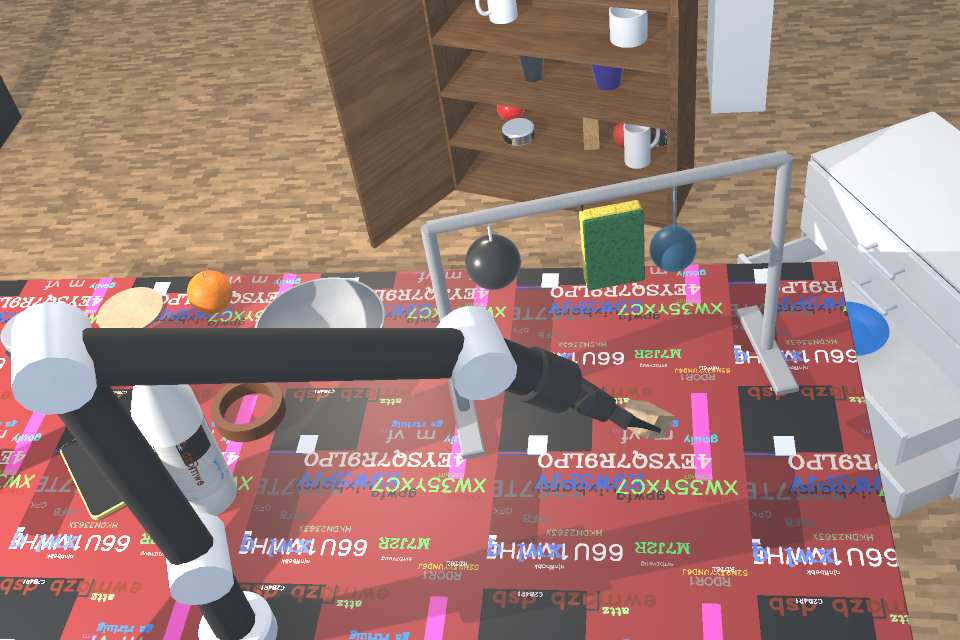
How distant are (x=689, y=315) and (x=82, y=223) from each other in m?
2.137

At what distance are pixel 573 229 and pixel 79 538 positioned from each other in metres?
1.688

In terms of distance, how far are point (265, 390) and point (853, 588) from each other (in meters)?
0.816

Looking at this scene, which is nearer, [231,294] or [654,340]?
[654,340]

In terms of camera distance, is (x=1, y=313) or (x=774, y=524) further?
(x=1, y=313)

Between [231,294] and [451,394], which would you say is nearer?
[451,394]

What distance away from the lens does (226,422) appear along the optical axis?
4.786 ft

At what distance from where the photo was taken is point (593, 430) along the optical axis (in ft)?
4.600

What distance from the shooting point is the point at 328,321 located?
5.244 feet

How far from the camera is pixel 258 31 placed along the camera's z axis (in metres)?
3.748

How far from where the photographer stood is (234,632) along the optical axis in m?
1.196

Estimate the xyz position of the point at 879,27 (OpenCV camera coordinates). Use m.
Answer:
(1.234, -0.904, 3.287)

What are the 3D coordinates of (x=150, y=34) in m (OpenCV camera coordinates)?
(-1.186, -1.027, 3.829)

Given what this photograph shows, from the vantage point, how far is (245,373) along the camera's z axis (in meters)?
0.950

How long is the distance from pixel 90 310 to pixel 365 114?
1074mm

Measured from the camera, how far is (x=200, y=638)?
3.995ft

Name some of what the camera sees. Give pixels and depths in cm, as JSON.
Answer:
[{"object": "coaster", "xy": [131, 309], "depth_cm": 167.9}, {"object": "sponge", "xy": [613, 245], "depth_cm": 125.1}]

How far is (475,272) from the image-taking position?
4.093 ft
